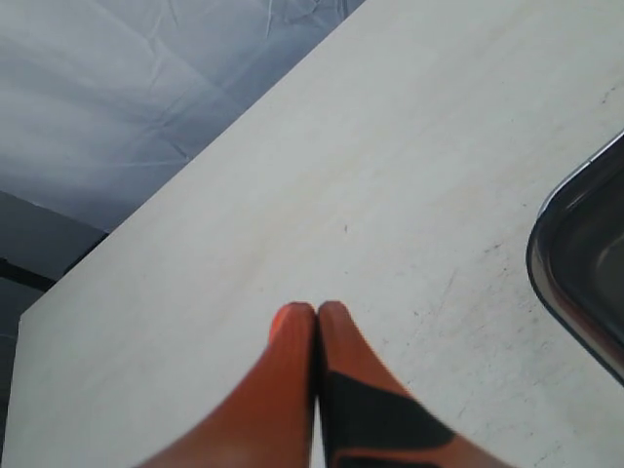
Question: How much distance separates the camera from the spot at (354, 398), in meters? Just the number.
Answer: 0.076

Question: Which one is deeper in the image, the spot at (547, 81) or the spot at (139, 176)?
Answer: spot at (139, 176)

Question: From where the camera stands, is the spot at (161, 240) or the spot at (416, 245) closer?
Answer: spot at (416, 245)

Question: How far do you reckon the spot at (161, 240) is from the spot at (139, 176), in meters? Just the number.
Answer: 0.168

Question: Please give distance of the spot at (416, 245) from the spot at (354, 398). Use meters. Just the number.
Answer: 0.278

Question: If you stretched a string from the spot at (362, 50) straight to the spot at (547, 81), how long would it be, in meters? Just the number.
Answer: 0.197

Question: From the camera, how far is the spot at (362, 50), in meters? Just the number.
Answer: 0.485

